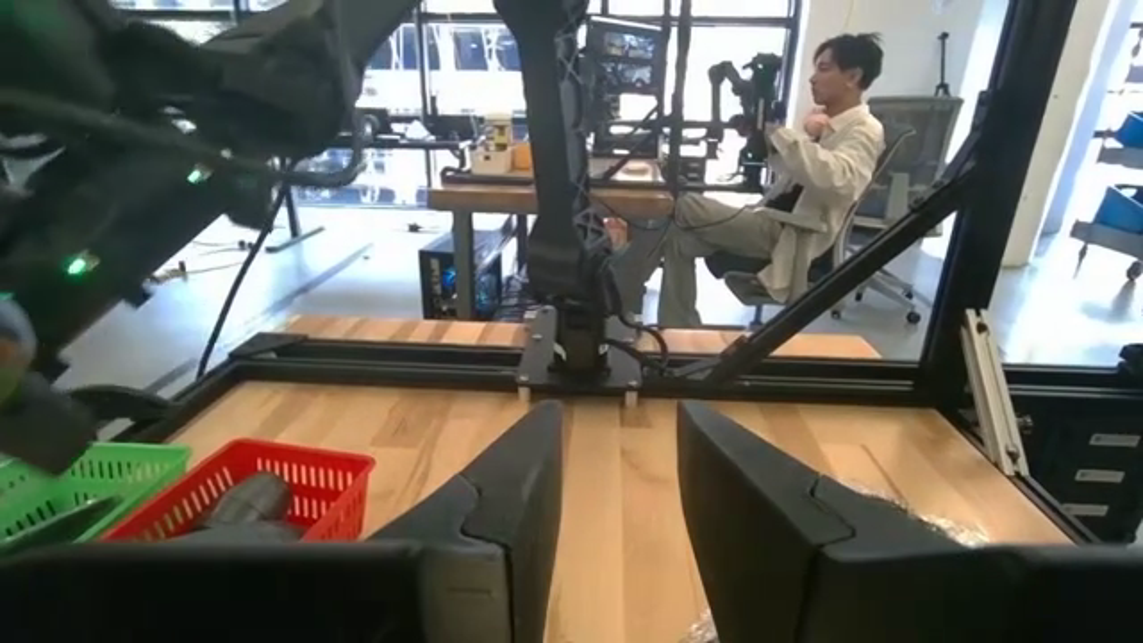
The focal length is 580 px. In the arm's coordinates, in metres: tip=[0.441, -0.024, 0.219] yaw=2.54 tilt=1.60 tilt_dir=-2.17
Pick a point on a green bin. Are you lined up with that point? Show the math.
Green bin: at (129, 472)
Spot straight below the gripper: below the picture
Error right in the picture ≈ -0.322 m
Error up in the picture ≈ 0.251 m
Picture right, in the arm's axes = (cos(yaw), sin(yaw)) = (cos(2.54), sin(2.54)) = (-0.824, 0.566)
Picture up, in the arm's axes = (-sin(yaw), cos(yaw)) = (-0.566, -0.824)
Move = error right × picture right + error up × picture up = -0.322 × (-0.824, 0.566) + 0.251 × (-0.566, -0.824) = (0.123, -0.389) m
Goal = tip + move = (0.441, -0.024) + (0.123, -0.389) = (0.564, -0.413) m
Length of the move = √(0.123² + (-0.389)²) = 0.408 m
Lined up (within 0.02 m)? 0.408 ≥ 0.02, so no
